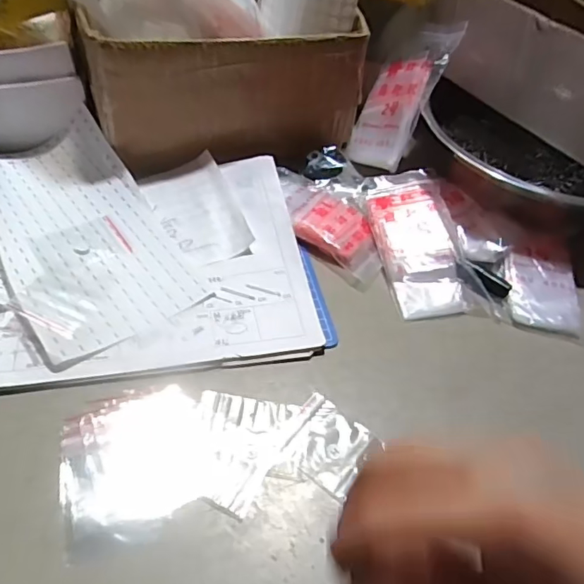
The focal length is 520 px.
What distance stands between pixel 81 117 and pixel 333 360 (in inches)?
13.17

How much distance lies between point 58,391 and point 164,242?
0.152 metres

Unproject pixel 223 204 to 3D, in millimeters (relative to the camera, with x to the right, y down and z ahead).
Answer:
(-60, -77, 455)

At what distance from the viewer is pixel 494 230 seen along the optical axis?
0.461 m

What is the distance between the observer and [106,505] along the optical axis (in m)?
0.280

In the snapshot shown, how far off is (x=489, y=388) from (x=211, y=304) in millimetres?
209

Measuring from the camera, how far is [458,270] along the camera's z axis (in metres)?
0.420

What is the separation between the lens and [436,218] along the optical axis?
440 millimetres

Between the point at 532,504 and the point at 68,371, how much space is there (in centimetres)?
27.9

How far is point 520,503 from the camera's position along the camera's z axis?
169 millimetres

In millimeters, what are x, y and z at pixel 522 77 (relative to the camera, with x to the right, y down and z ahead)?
(207, -192, 465)

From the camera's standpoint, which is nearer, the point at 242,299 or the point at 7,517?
the point at 7,517

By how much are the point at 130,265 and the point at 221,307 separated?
0.271 feet

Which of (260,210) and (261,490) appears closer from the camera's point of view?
(261,490)

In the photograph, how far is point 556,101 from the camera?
0.441m

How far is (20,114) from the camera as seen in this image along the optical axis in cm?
47.8

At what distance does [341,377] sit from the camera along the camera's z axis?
1.179ft

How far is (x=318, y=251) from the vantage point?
0.434 metres

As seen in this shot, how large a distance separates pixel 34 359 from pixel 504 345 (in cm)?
33.4

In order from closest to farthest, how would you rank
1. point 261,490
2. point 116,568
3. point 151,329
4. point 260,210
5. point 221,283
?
point 116,568, point 261,490, point 151,329, point 221,283, point 260,210

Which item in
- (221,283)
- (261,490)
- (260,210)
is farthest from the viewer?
(260,210)

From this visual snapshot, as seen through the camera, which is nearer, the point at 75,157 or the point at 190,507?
the point at 190,507

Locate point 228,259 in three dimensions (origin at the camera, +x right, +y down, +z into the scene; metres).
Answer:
(-0.052, -0.026, 0.420)
